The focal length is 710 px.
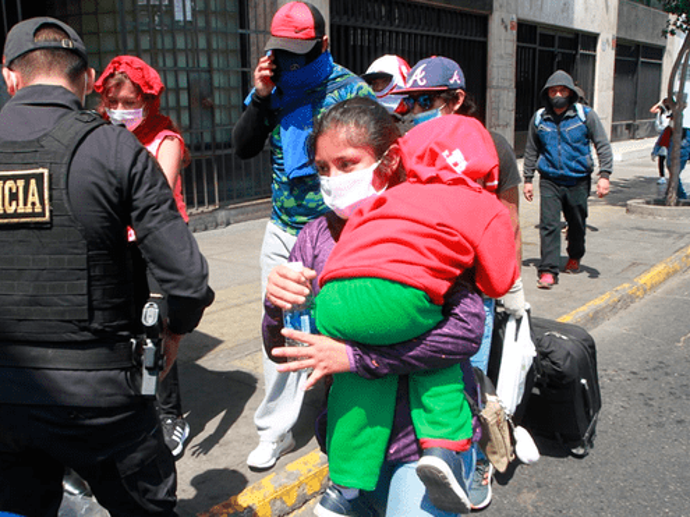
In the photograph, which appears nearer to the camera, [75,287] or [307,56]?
[75,287]

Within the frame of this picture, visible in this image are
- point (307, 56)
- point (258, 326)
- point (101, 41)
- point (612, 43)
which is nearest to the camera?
point (307, 56)

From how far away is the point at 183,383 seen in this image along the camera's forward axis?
4.21 meters

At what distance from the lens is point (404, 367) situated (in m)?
1.86

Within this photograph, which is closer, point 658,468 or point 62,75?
point 62,75

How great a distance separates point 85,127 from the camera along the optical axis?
6.17 feet

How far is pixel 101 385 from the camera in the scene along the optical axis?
6.25ft

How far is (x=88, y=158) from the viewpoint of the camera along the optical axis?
1.86m

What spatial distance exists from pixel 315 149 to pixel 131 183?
1.84ft

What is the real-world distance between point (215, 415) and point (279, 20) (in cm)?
206

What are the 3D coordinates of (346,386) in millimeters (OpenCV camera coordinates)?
(4, 359, 1979)

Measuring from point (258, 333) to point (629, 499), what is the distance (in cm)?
270

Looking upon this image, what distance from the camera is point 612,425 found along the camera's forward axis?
405 cm

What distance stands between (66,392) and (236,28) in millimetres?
7853

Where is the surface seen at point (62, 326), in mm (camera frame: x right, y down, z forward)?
(-759, 183, 1880)

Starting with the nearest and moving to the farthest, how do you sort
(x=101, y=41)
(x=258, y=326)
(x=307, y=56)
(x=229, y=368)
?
(x=307, y=56) < (x=229, y=368) < (x=258, y=326) < (x=101, y=41)

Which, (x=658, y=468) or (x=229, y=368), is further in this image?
(x=229, y=368)

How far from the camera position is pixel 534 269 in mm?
7410

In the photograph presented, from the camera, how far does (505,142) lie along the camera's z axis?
13.3 ft

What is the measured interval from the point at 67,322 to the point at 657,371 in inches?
165

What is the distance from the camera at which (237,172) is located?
30.9ft

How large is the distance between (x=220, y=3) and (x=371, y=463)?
789 cm

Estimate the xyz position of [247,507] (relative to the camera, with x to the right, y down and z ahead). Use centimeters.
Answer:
(-41, 105, 297)
